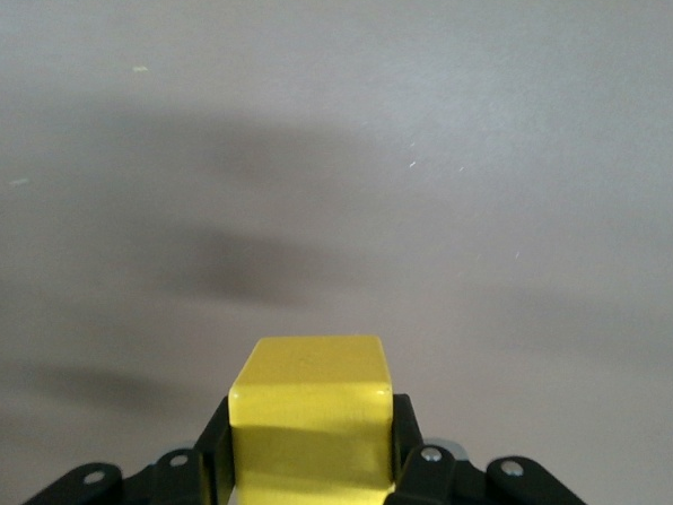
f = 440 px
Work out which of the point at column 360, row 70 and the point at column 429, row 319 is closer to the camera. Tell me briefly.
The point at column 360, row 70 sits closer.
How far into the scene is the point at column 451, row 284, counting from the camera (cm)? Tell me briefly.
Depth: 35.7 centimetres.
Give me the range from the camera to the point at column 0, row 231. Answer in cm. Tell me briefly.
Maybe 36.0 centimetres.
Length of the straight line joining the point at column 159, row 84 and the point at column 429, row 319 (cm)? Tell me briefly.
~27.9 centimetres
